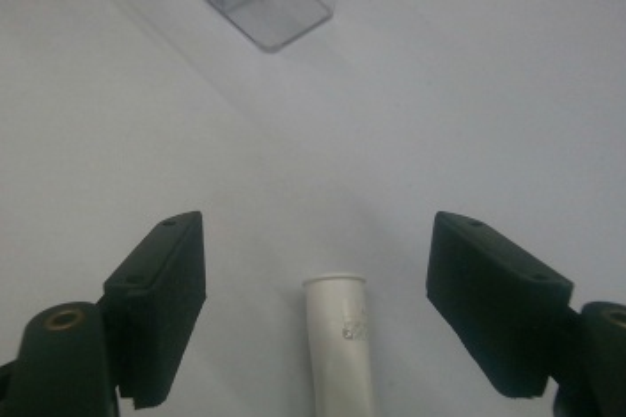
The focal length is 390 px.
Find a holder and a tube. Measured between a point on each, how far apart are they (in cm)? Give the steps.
Holder: pixel (273, 20), depth ≈ 24.2 cm
Tube: pixel (341, 346), depth ≈ 14.2 cm
Difference across the image ≈ 17.3 cm
Depth difference = 24.2 - 14.2 = 10.0 cm
Straight-line distance = sqrt(difference across the image^2 + depth difference^2) = sqrt(17.3^2 + 10.0^2) = 20.0 cm
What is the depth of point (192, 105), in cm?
21.1
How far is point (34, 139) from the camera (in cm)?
19.6
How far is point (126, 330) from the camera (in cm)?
6.7
